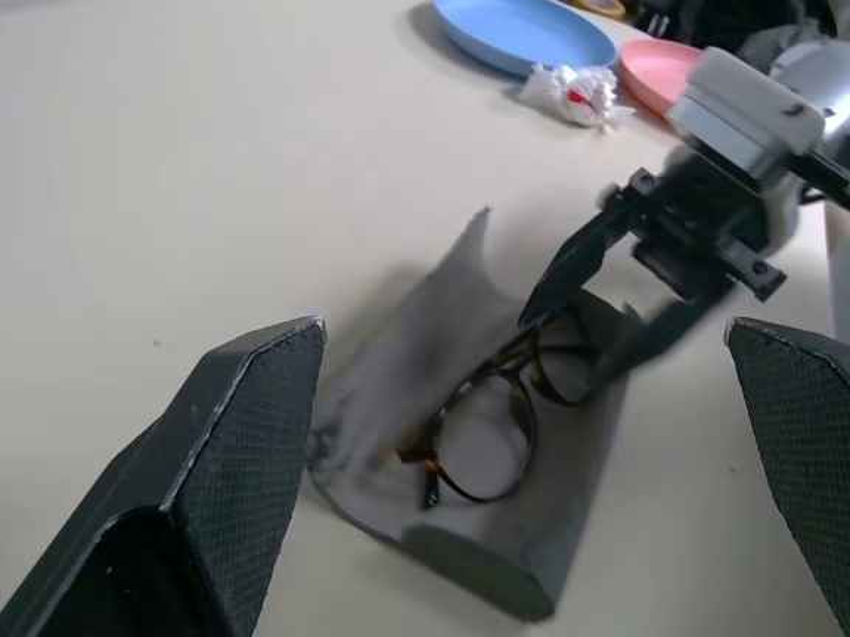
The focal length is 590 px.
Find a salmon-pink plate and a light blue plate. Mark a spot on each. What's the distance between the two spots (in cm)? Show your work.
Salmon-pink plate: at (657, 65), depth ≈ 66.4 cm
Light blue plate: at (536, 33), depth ≈ 62.5 cm
Offset across the image ≈ 14.4 cm
Depth offset = 66.4 - 62.5 = 3.9 cm
Total distance = √(offset across the image² + depth offset²) = √(14.4² + 3.9²) = 14.9 cm
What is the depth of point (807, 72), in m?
0.259
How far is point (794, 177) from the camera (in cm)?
22.3
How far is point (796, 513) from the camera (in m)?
0.080
